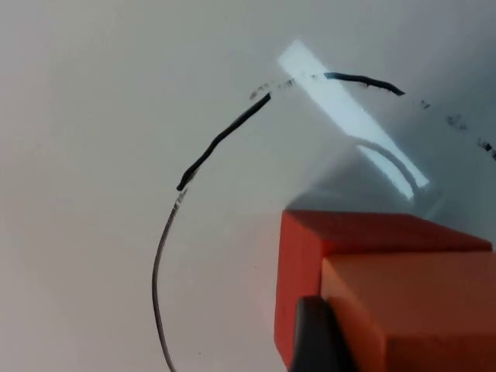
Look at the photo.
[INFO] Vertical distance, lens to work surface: 6.8 inches
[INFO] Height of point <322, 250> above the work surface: 2.2 inches
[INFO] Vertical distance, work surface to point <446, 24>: 0.0 inches
